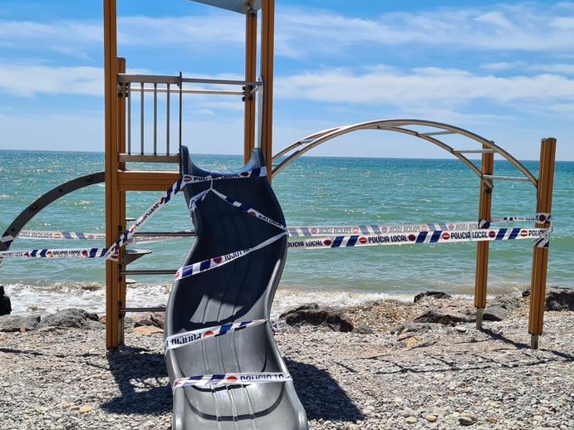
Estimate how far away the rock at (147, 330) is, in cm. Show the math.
Opposite edges: (133, 331), (162, 330)
Physical span ≈ 37.6 cm
Apparent span = √((162 - 133)² + (331 - 330)²) = 29 px
Focal length ≈ 730 px
Depth = focal length · physical span / apparent span = 730 · 37.6 / 29 = 946.5 cm
